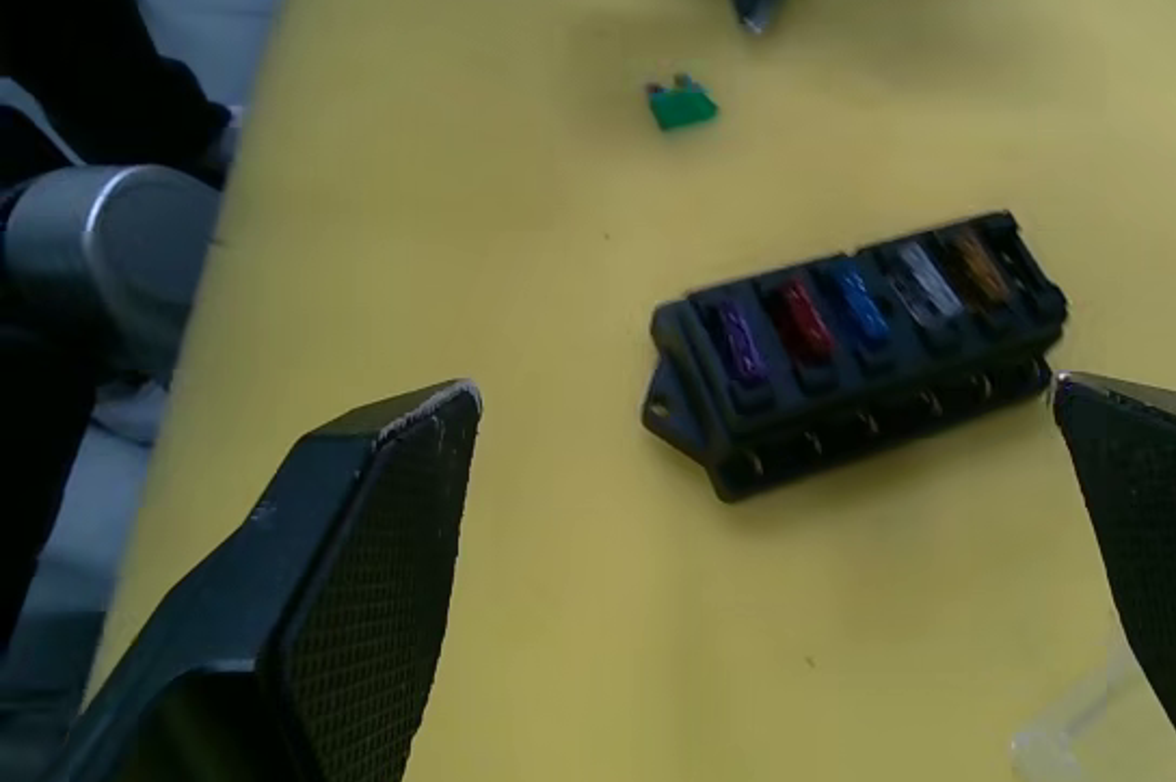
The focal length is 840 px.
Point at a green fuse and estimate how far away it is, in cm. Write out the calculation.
Location: (684, 106)
Edge pixels: (653, 112), (706, 93)
Span in pixels = sqrt((706 - 653)^2 + (112 - 93)^2) = 56 px
True span: about 1.7 cm
Distance from the camera = focal length * true span / span in pixels = 840 * 1.7 / 56 = 25.5 cm
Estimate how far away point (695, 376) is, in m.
0.186
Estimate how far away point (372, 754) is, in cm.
6.8
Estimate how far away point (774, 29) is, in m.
0.269
